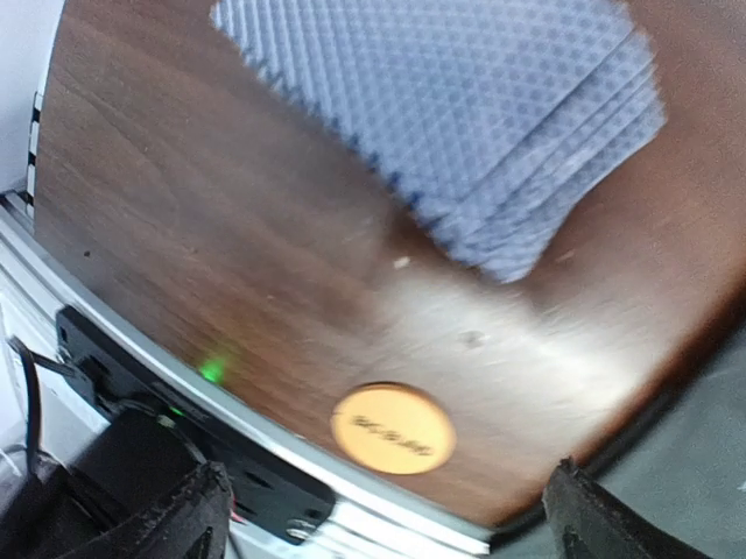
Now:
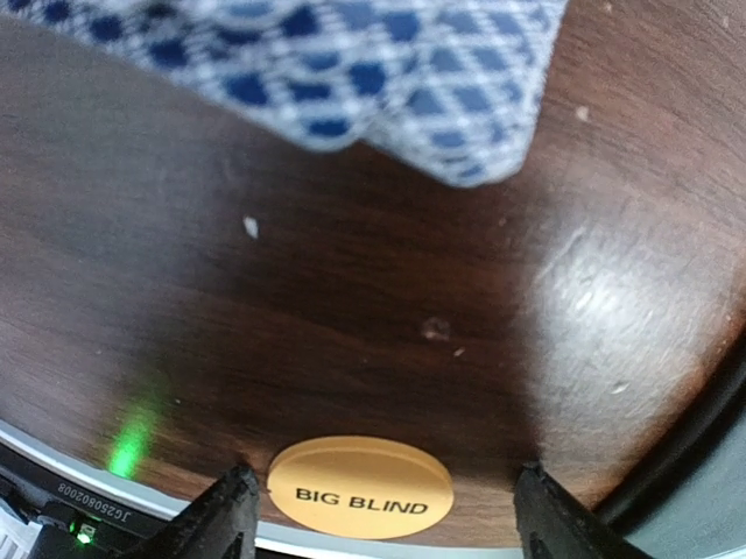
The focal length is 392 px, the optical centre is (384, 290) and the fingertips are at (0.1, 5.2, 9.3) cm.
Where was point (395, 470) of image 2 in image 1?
[424, 416]
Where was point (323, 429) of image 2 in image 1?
[391, 378]
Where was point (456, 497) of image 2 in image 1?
[453, 452]
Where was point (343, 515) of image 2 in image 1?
[375, 443]
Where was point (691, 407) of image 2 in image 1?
[613, 434]
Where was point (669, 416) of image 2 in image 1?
[597, 436]
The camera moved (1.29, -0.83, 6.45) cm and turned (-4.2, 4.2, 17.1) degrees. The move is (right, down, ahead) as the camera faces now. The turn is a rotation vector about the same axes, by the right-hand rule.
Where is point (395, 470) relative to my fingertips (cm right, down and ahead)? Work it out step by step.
In image 1: (424, 416)
Lens distortion: small
Corrected for the turn = (424, 416) rotated by (4.2, -4.2, -17.1) degrees = (425, 372)
Parallax in y = 372 - 470 = -98 px
Pixels from centre = 372 - 290 = 82 px
Depth = (focal length * move down - pixels from centre * move ahead) / parallax = (392 * (-0.83) - 82 * 6.45) / (-98) = (-325.36 - 528.9) / (-98) = -854.26 / (-98) = 8.7 cm
Right of the camera ≈ 0.3 cm
Down from the camera ≈ 4.3 cm
Offset = (right, down, depth) - fingertips = (0.3, 4.3, 8.7) - (0.1, 5.2, 9.3) = (0.2, -0.9, -0.6) cm
Is that point where the fingertips would close? maybe
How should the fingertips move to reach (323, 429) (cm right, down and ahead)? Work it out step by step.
In image 1: (391, 378)
Lens distortion: small
Corrected for the turn = (391, 378) rotated by (4.2, -4.2, -17.1) degrees = (384, 347)
Parallax in y = 347 - 429 = -82 px
Pixels from centre = 347 - 290 = 57 px
Depth = (focal length * move down - pixels from centre * move ahead) / parallax = (392 * (-0.83) - 57 * 6.45) / (-82) = (-325.36 - 367.65) / (-82) = -693.01 / (-82) = 8.5 cm
Right of the camera = (x - centre x) * depth / focal length = (323 - 384) * 8.5 / 392 = -1.3 cm
Down from the camera = (y - centre y) * depth / focal length = (429 - 290) * 8.5 / 392 = 3.0 cm
Offset = (right, down, depth) - fingertips = (-1.3, 3.0, 8.5) - (0.1, 5.2, 9.3) = (-1.4, -2.2, -0.8) cm
Is that point where the fingertips would close? no
